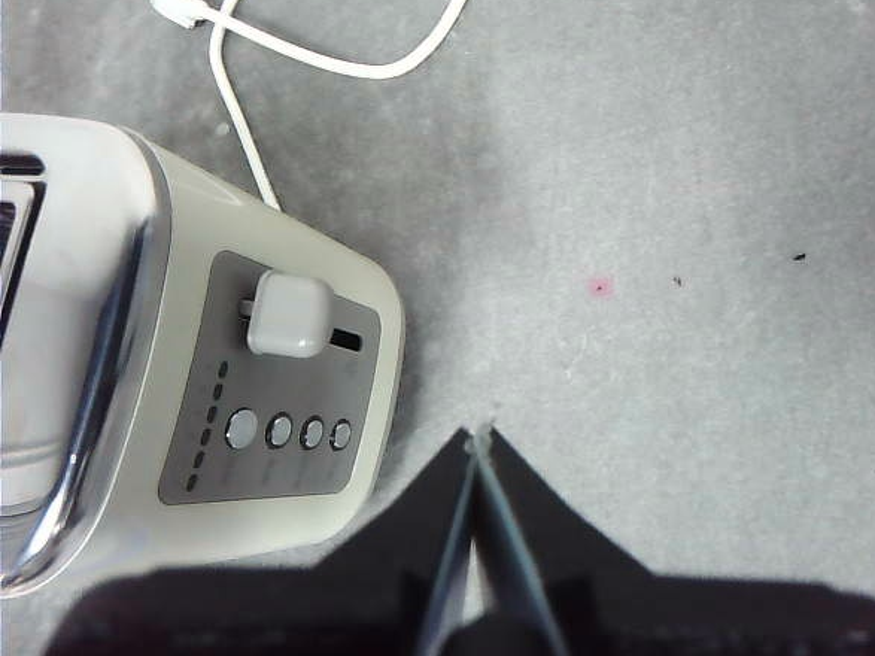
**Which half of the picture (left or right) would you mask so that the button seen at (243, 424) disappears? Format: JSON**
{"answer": "left"}

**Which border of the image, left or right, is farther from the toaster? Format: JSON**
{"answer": "right"}

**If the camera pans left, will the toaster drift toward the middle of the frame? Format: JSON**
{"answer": "yes"}

